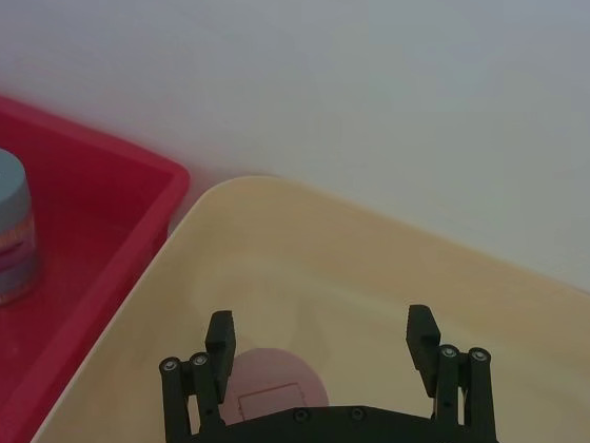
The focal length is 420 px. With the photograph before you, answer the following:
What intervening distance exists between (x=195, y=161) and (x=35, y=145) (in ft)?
0.323

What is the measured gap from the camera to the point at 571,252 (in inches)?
10.38

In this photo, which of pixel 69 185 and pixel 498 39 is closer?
pixel 498 39

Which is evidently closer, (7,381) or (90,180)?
(7,381)

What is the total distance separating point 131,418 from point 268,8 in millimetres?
224

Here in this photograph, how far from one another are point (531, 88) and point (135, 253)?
0.218m

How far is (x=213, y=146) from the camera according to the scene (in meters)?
0.279

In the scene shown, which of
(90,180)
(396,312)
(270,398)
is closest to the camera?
(270,398)

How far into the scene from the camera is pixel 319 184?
27.9 centimetres

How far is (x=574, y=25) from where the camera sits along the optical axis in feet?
0.611

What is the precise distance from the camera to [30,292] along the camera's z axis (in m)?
0.243

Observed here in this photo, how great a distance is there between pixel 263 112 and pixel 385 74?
7.6 cm

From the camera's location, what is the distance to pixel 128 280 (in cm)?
20.5

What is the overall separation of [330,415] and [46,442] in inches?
4.03

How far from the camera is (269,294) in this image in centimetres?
29.3

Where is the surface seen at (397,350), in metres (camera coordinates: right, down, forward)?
(0.074, 0.093, 0.295)

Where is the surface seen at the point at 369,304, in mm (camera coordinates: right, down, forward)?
(56, 63, 312)

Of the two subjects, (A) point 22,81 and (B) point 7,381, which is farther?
(A) point 22,81

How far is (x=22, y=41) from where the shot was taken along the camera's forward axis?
0.262 m

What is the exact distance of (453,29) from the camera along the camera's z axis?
20.0cm

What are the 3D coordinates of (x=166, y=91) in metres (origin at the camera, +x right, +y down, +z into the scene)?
(-0.080, -0.082, 0.262)

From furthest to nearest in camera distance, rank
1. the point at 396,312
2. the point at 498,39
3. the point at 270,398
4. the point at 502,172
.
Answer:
1. the point at 396,312
2. the point at 502,172
3. the point at 498,39
4. the point at 270,398

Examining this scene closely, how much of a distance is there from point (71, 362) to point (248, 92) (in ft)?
0.556
